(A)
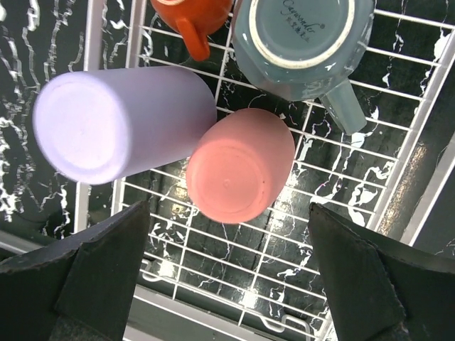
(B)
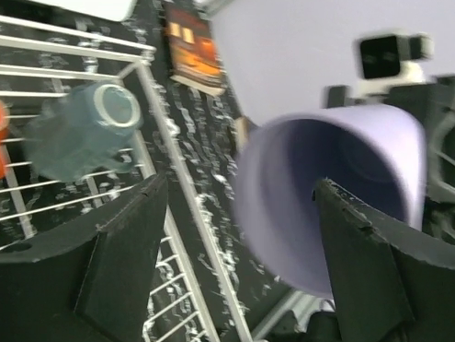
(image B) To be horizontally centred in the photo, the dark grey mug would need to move right.
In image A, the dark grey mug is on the right.
